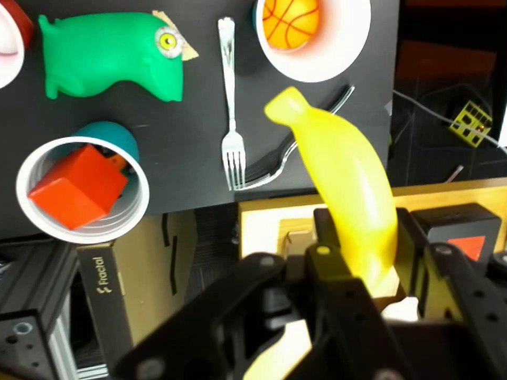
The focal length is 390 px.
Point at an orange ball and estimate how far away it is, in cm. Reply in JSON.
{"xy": [290, 21], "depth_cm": 36.9}
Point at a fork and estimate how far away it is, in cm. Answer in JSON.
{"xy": [229, 105], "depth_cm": 43.9}
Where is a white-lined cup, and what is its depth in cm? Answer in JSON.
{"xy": [341, 58], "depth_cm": 34.2}
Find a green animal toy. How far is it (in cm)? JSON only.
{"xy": [106, 58], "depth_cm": 33.8}
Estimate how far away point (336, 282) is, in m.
0.10
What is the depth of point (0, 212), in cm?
42.8
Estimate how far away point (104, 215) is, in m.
0.33
